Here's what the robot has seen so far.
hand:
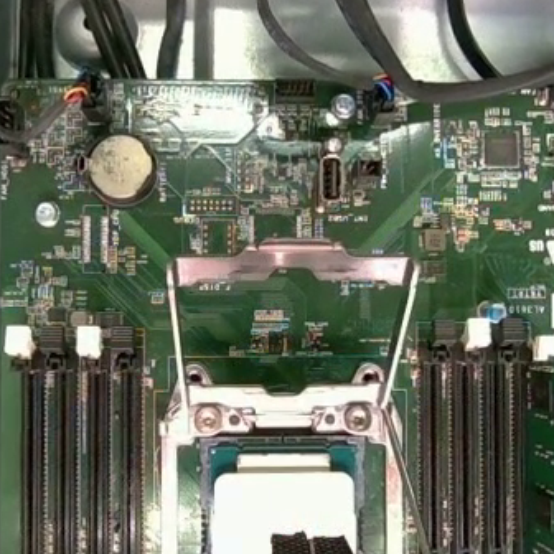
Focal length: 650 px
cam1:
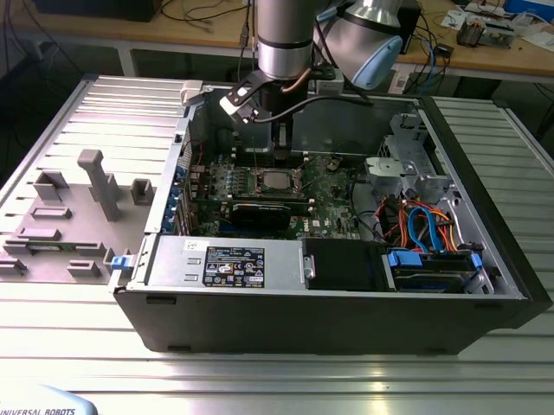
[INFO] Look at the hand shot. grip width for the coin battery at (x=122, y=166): 2.3cm
